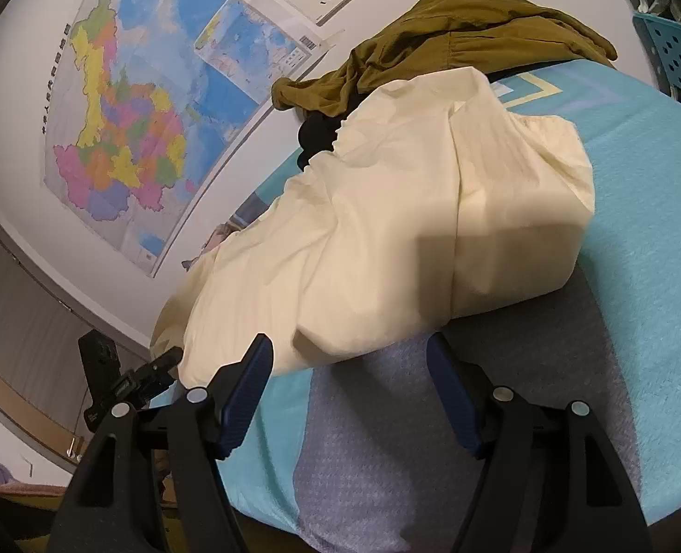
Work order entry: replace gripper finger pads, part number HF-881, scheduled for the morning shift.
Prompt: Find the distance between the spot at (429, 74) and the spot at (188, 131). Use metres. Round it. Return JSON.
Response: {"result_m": 0.51}

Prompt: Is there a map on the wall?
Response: Yes, there is.

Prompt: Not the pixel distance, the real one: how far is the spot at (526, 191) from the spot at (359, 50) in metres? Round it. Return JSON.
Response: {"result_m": 0.32}

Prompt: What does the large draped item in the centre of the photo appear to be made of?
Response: Fabric

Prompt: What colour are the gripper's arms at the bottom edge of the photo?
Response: Black

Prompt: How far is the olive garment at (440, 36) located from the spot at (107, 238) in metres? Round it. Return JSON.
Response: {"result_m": 1.08}

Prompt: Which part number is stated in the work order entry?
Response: HF-881

